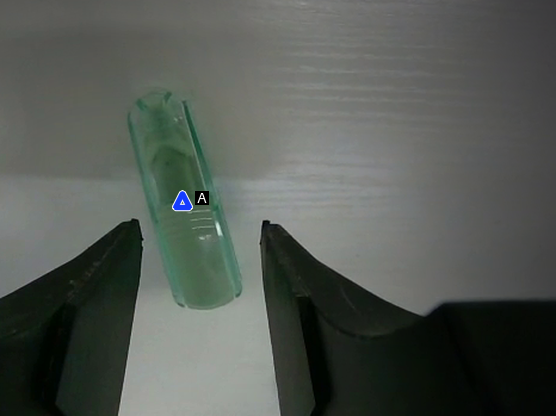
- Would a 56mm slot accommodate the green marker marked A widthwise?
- yes
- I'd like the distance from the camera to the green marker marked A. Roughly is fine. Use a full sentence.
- The scene depth at the green marker marked A is 160mm.
